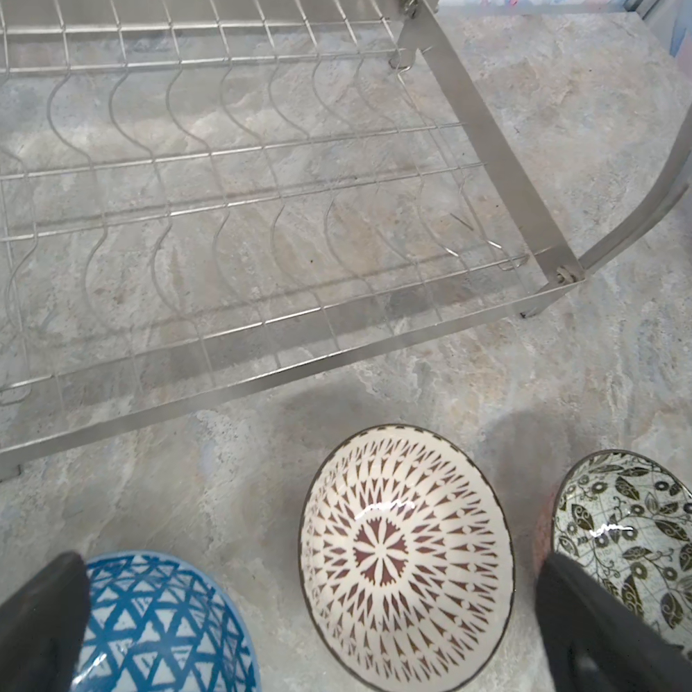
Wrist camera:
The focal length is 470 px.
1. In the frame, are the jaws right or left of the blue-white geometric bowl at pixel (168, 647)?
Right
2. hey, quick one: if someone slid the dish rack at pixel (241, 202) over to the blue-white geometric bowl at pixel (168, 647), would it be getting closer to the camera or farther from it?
Closer
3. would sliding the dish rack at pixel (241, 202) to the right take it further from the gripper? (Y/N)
N
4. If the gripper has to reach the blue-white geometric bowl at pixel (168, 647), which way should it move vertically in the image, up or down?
Down
